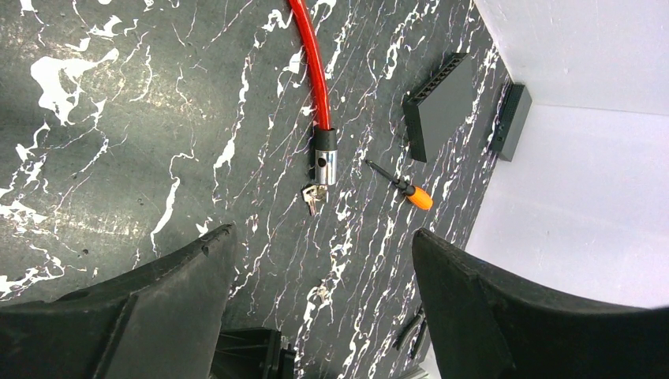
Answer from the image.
Where in the image do you see a key, and how far from the camera (in meters)? x=312, y=197, 0.392 metres
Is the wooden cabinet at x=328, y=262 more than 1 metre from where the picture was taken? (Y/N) No wooden cabinet visible
What's the camera depth reading for the surface at x=219, y=342? 0.317 metres
